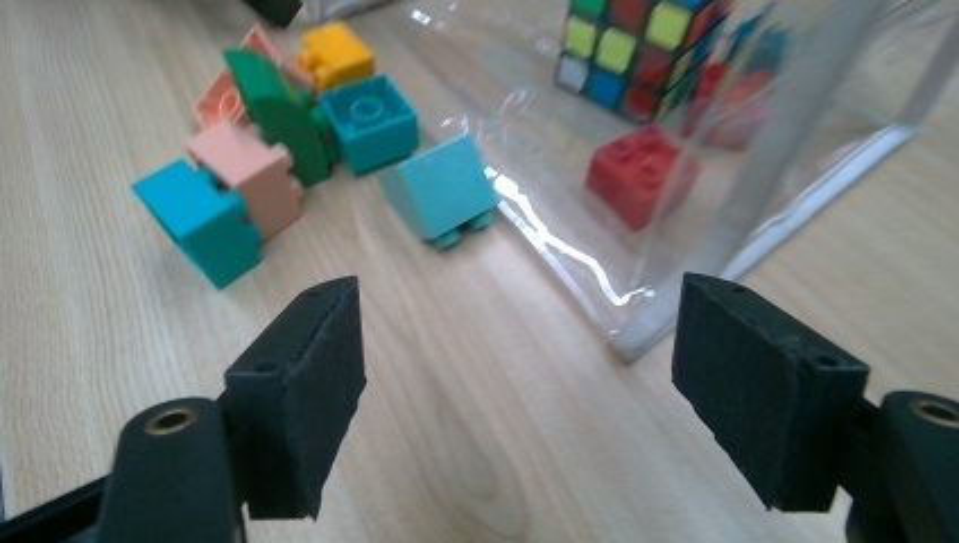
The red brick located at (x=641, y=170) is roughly 3.5 cm across.
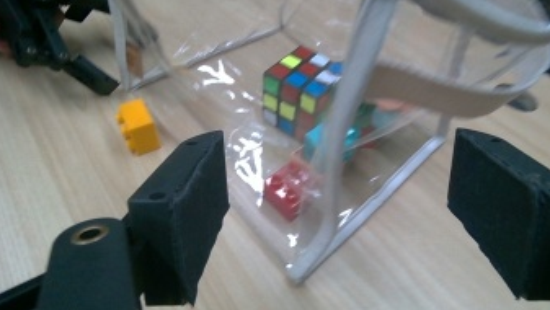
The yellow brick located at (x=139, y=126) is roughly 2.6 cm across.
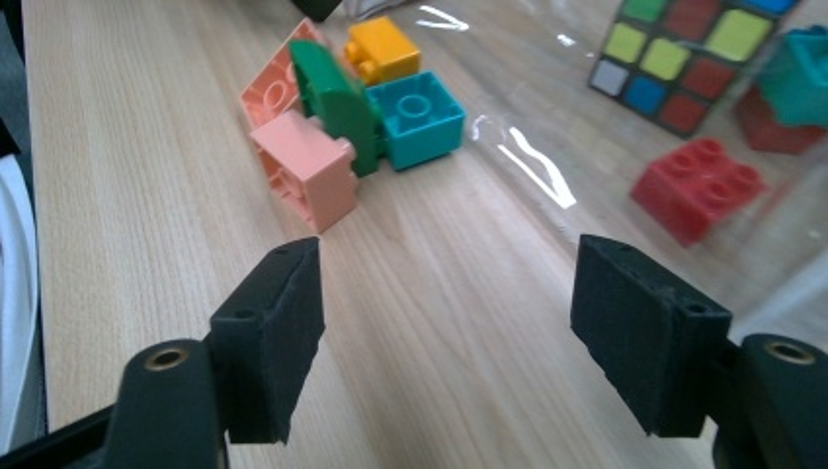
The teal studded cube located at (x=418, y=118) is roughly 3.3 cm across.
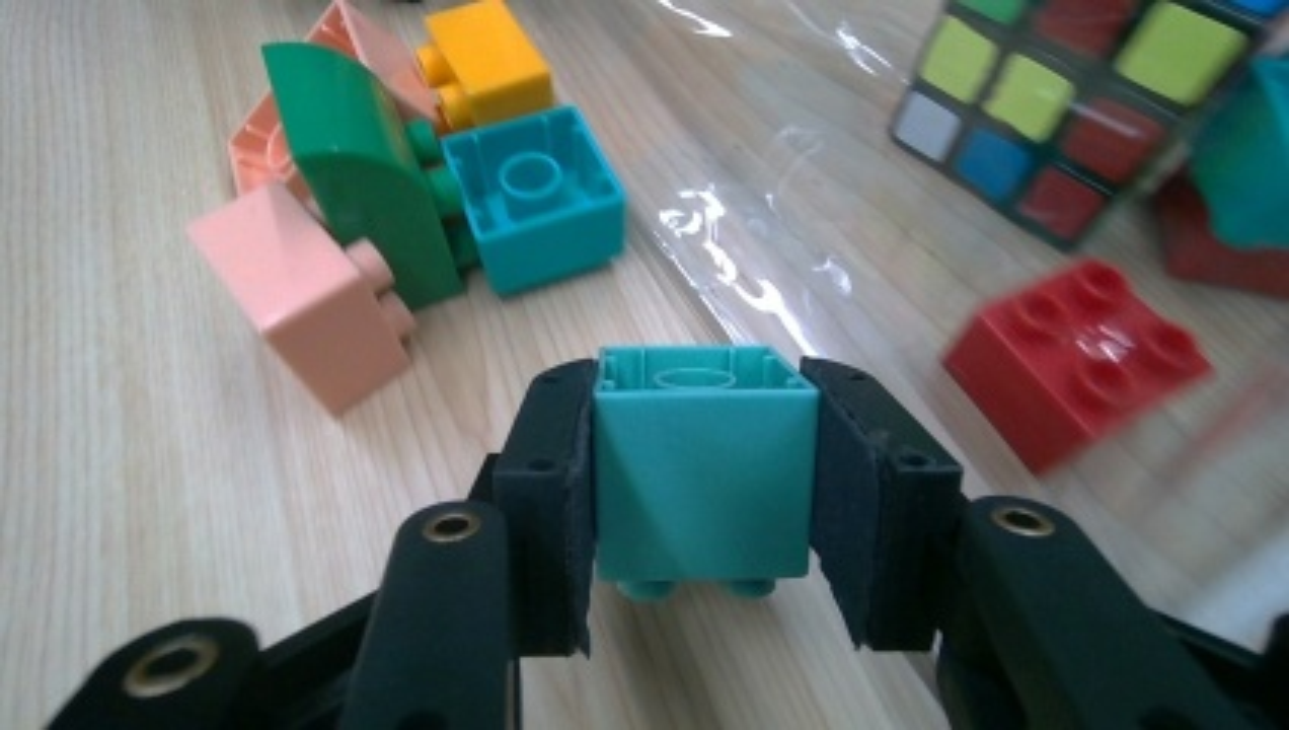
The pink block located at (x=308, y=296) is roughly 2.5 cm across.
